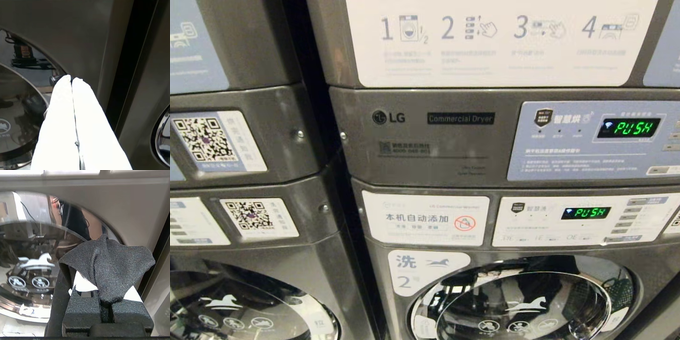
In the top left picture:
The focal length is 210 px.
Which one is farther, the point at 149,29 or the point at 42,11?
the point at 149,29

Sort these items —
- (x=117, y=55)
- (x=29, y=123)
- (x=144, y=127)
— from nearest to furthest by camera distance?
(x=117, y=55), (x=29, y=123), (x=144, y=127)

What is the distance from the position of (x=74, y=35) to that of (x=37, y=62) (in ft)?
0.265

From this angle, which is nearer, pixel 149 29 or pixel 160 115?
pixel 149 29

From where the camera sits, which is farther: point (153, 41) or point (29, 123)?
point (29, 123)

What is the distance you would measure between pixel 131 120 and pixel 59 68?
0.249 metres

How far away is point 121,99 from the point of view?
50.4 cm

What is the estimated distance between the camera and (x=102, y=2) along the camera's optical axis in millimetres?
308

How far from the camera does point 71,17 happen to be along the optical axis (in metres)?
0.314

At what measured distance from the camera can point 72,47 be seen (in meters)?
0.349

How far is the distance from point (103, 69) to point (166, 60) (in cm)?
11.2

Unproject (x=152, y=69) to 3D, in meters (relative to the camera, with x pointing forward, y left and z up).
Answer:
(0.418, -0.126, 0.030)

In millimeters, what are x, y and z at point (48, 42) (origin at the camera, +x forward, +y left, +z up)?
(334, 60, 69)

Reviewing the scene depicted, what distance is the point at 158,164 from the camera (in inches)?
25.64

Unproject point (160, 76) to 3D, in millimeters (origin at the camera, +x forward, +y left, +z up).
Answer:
(423, -142, 17)

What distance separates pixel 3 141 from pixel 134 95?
346 mm

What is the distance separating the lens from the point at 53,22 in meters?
0.312

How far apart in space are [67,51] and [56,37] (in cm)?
3.2

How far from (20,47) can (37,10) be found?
0.069 meters

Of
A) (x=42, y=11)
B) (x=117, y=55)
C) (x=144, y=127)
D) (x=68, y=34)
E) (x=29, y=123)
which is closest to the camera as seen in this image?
(x=42, y=11)

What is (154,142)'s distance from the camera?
22.08 inches

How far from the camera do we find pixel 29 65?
360 mm

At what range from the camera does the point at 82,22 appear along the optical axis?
0.322 metres
